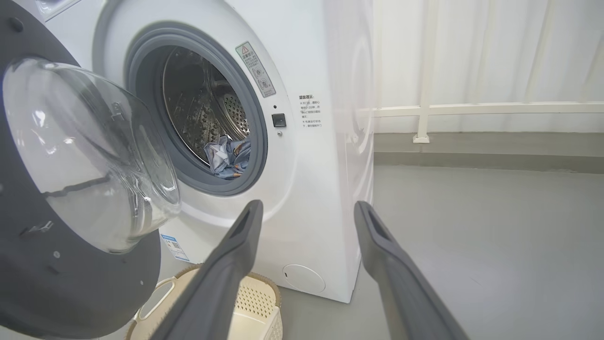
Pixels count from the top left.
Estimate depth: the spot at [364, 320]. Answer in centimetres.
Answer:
53.6 cm
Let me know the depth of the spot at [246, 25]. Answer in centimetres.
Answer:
31.6 cm
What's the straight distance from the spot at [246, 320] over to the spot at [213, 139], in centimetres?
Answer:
58.0 cm
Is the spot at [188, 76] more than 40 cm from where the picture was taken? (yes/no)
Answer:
yes
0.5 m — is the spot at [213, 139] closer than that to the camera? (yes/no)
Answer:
no
